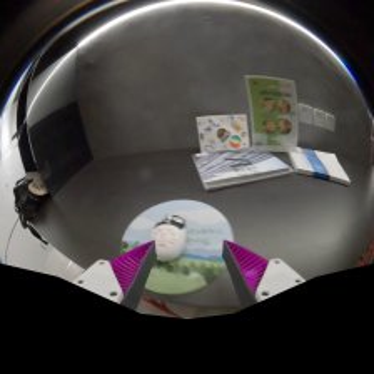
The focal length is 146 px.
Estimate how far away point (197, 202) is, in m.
0.34
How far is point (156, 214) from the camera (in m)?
0.33
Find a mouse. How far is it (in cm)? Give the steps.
Position in the image: (171, 239)
Edges: (152, 238), (186, 238)
Apparent span = 186 - 152 = 34 px
True span ≈ 5.6 cm
Depth = focal length * true span / apparent span = 146 * 5.6 / 34 = 24.0 cm
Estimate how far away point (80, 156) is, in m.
0.78
